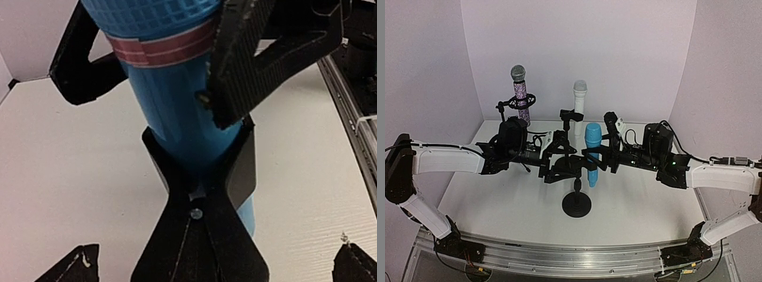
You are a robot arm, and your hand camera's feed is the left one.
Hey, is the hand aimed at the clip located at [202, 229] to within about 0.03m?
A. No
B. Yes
B.
